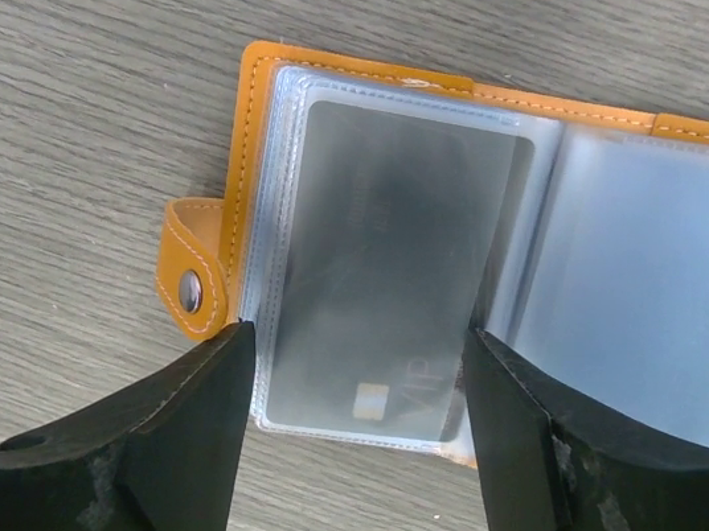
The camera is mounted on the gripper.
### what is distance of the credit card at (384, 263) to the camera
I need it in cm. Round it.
15 cm

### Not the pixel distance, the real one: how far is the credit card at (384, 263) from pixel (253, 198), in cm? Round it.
4 cm

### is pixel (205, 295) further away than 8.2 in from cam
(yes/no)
No

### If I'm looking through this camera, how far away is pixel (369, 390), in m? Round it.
0.16 m

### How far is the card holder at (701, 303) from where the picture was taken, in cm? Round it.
14 cm

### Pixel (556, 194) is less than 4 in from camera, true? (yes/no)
No

